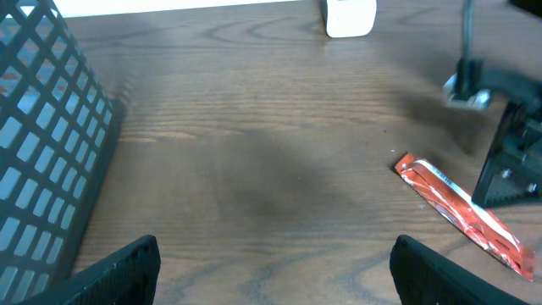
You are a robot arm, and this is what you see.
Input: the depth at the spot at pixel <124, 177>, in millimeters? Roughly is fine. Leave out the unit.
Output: 389
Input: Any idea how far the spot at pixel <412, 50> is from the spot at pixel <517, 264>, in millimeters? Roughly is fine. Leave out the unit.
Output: 373
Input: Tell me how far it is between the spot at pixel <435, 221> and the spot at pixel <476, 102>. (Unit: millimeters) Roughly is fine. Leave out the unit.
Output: 156
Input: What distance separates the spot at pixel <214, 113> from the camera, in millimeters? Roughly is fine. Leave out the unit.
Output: 443
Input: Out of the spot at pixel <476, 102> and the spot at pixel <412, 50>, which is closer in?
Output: spot at pixel <476, 102>
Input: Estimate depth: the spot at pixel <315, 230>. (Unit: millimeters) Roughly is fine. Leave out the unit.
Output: 345
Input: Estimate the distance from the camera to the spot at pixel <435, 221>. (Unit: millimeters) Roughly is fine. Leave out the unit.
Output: 347
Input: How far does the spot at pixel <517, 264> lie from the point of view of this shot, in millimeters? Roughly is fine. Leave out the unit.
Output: 314
